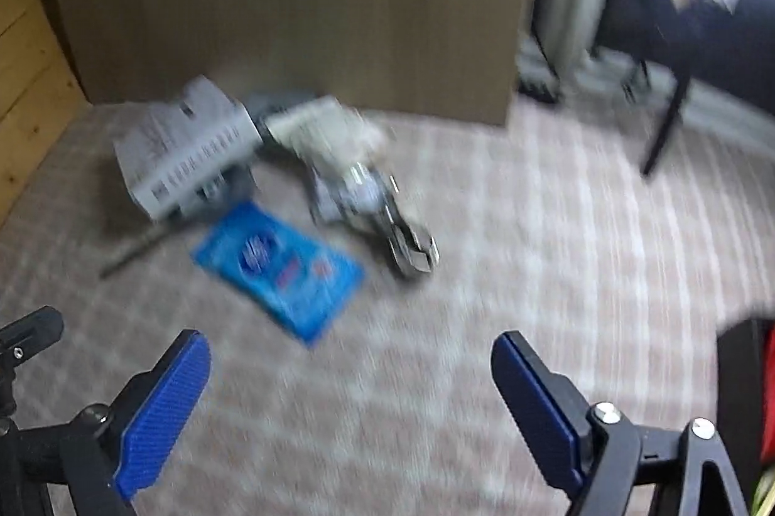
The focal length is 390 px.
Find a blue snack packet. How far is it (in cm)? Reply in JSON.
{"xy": [301, 279], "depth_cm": 26.0}
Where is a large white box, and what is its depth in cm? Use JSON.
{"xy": [183, 143], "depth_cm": 28.7}
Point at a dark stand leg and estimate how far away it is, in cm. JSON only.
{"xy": [657, 149], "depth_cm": 26.7}
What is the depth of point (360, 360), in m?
0.23
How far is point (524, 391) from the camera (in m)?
0.09
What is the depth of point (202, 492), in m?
0.19
